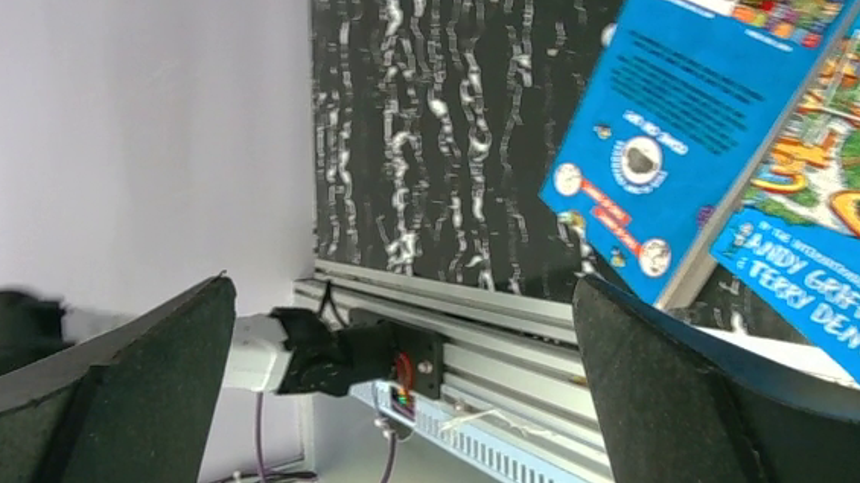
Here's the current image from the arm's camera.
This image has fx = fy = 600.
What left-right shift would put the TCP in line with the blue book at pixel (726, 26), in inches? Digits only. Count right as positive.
+7.0
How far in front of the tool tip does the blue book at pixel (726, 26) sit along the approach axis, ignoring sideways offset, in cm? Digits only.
20.5
